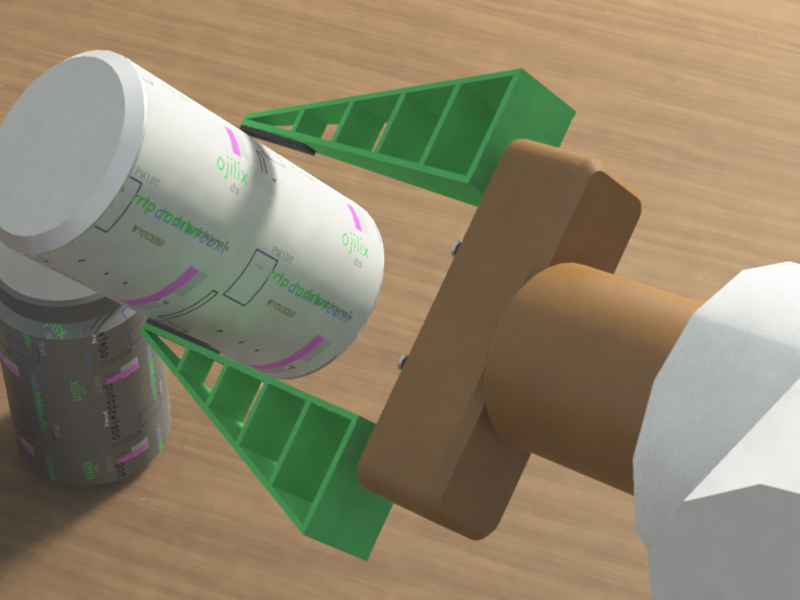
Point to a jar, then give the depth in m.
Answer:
(78,377), 0.869 m

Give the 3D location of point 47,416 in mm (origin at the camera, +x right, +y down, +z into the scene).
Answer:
(-165, 55, 892)

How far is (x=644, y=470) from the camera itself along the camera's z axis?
42.6cm

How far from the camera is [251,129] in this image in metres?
0.599

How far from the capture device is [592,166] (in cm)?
49.6

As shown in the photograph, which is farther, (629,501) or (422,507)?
(629,501)

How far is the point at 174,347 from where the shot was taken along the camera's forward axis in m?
0.998

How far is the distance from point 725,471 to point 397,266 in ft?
2.190

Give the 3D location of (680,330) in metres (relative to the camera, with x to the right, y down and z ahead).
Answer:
(0.066, 0.007, 0.450)

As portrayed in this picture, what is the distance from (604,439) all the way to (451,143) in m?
0.121

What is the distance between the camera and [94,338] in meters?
0.854

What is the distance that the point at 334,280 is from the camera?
607 mm

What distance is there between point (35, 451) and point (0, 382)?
2.90 inches

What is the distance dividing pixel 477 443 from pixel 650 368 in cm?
6.2

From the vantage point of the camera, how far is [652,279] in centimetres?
103.8

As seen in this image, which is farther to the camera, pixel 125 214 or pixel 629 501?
pixel 629 501

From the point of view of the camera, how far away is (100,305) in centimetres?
84.6

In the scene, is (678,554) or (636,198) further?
(636,198)
